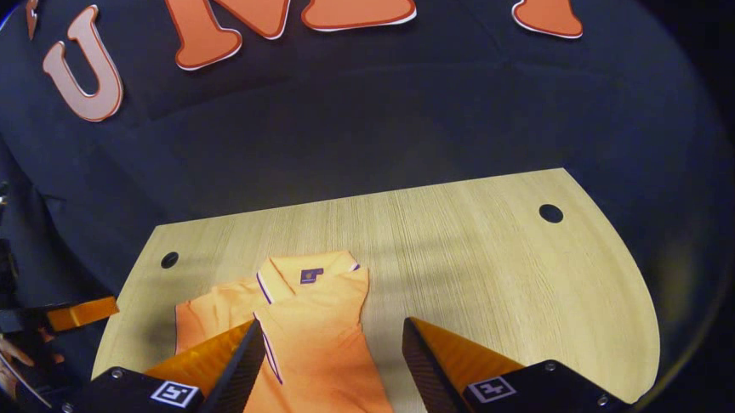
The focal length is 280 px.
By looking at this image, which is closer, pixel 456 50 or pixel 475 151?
pixel 456 50

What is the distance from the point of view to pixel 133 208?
536mm

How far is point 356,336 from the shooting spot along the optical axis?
33.8cm

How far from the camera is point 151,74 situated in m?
0.301

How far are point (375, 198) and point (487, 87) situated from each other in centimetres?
33.7

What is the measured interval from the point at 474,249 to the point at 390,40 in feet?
1.269

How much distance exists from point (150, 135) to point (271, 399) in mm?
566

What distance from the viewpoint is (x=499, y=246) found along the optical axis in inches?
16.83

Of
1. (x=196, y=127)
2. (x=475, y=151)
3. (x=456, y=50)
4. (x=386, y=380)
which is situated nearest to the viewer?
(x=386, y=380)

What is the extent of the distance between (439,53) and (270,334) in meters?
0.532

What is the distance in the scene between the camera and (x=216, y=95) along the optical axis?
0.366m

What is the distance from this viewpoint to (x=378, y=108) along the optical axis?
1.375 feet

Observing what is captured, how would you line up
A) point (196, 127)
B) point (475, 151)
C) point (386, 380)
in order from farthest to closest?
point (475, 151), point (196, 127), point (386, 380)

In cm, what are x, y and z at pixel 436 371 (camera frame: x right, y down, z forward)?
(3.1, 7.4, 8.9)

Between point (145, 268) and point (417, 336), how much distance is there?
2.216 feet

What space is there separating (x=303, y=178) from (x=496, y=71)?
0.434 m

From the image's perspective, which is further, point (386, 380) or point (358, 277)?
point (358, 277)

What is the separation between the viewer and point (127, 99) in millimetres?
324

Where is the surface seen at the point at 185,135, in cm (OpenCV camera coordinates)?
(-33.8, -15.8, 41.9)

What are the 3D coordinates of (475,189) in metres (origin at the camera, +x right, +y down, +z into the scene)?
(0.230, -0.040, 0.552)

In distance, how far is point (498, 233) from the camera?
45.1 cm

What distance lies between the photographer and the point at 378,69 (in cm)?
35.9

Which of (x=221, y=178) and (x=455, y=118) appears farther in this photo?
(x=221, y=178)
